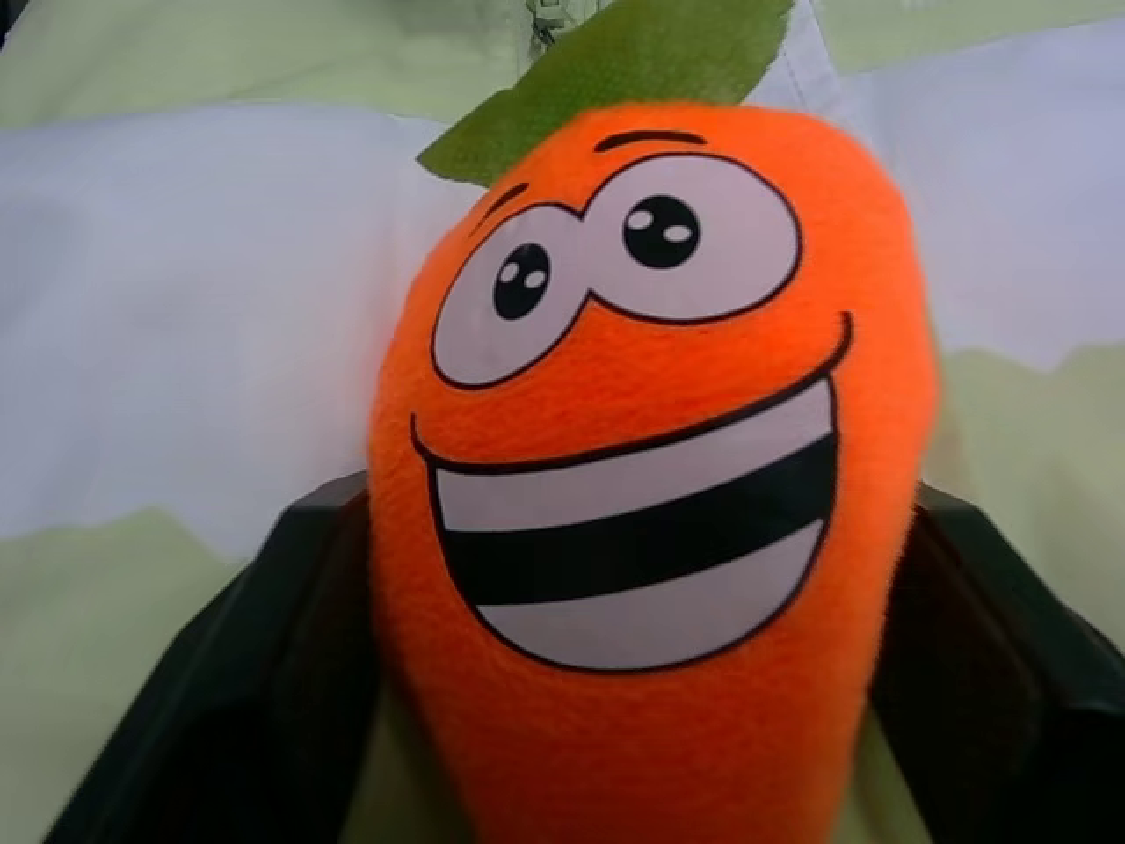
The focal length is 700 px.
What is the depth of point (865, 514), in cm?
6.2
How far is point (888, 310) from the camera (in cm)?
7.0
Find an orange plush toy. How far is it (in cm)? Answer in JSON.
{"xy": [658, 394], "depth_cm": 6.7}
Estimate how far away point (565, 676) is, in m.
0.064
